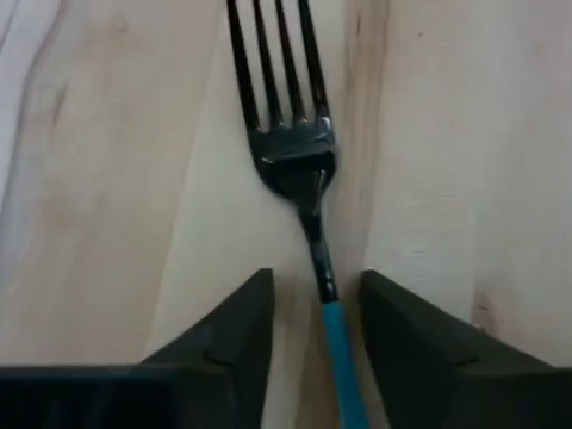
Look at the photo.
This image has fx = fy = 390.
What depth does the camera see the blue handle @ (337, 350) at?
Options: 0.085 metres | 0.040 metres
0.085 metres

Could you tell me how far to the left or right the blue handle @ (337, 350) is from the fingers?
Right by 0.002 metres.

